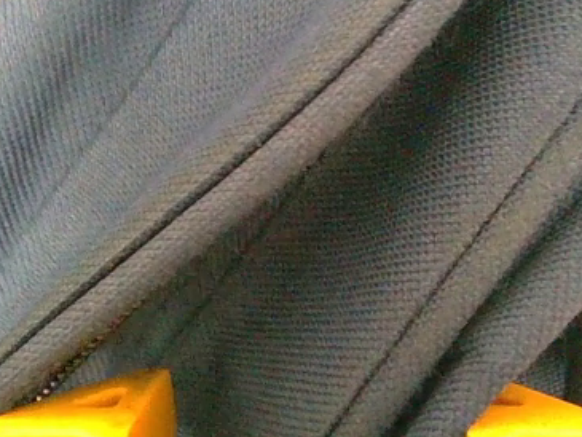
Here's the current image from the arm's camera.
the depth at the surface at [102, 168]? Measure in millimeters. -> 81 millimetres
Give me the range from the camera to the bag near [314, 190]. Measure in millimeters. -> 85 millimetres
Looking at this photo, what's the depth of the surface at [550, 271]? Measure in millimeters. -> 73 millimetres
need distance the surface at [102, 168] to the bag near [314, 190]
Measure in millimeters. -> 28 millimetres
